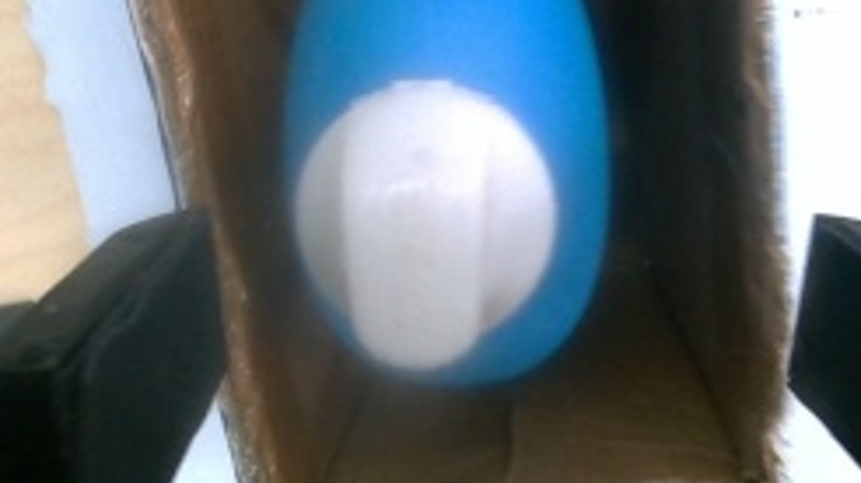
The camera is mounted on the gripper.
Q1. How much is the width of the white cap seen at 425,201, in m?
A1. Roughly 0.032m.

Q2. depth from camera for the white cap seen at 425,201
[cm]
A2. Estimated at 8.8cm.

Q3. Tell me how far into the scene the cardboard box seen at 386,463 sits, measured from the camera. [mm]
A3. Roughly 166mm from the viewpoint.

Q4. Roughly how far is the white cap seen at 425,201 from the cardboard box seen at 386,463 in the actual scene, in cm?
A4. About 9.6cm.

